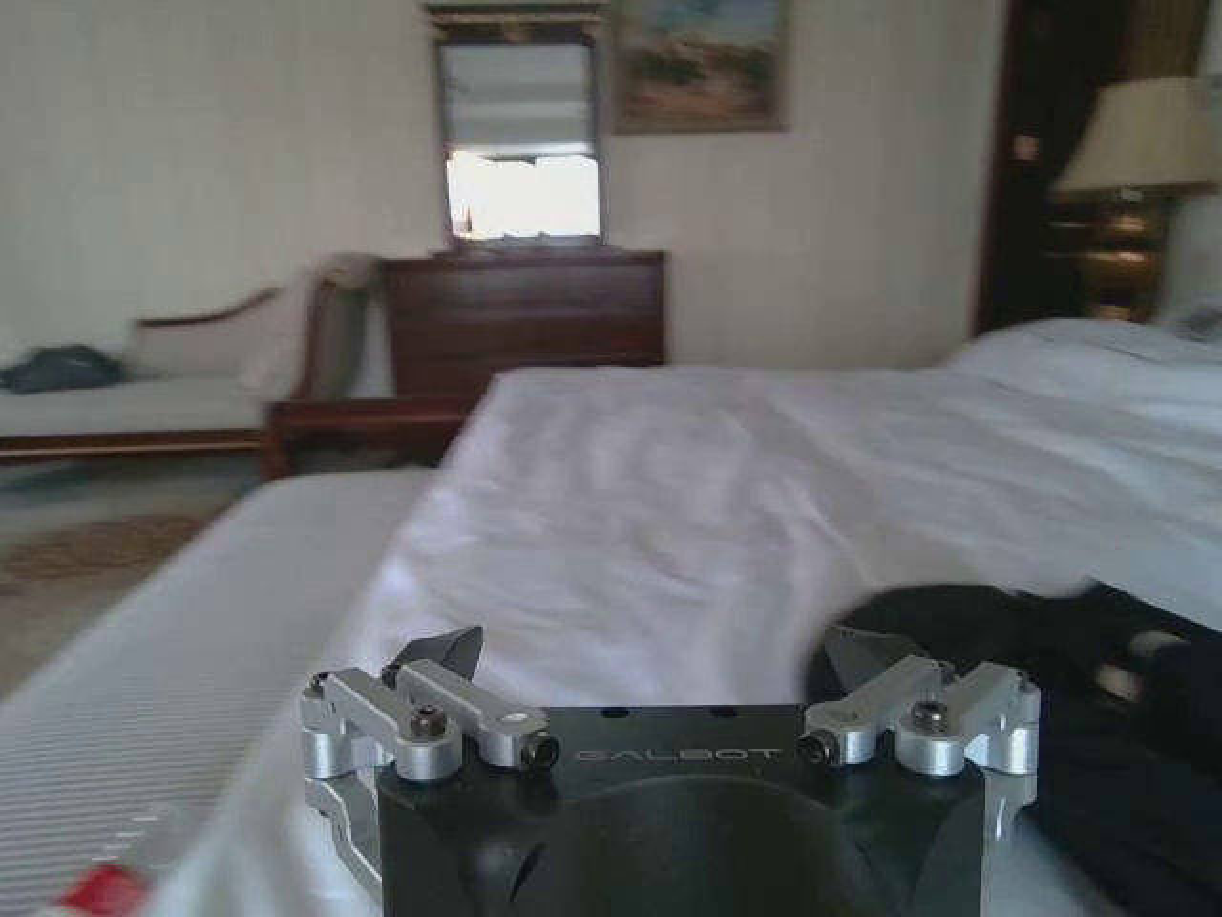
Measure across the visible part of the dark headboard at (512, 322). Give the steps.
Actual span: about 107.9 cm
Opposite edges: (390, 328), (663, 316)
Apparent span = sqrt((663 - 390)^2 + (328 - 316)^2) = 273 px
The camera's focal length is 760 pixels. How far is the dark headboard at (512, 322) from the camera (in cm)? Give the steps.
Distance = focal length * actual span / apparent span = 760 * 107.9 / 273 = 300.4 cm
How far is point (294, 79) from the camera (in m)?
3.100
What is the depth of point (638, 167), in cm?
329.9
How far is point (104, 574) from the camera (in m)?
2.177
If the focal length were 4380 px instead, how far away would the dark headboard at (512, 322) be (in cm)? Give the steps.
Distance = focal length * actual span / apparent span = 4380 * 107.9 / 273 = 1731.1 cm
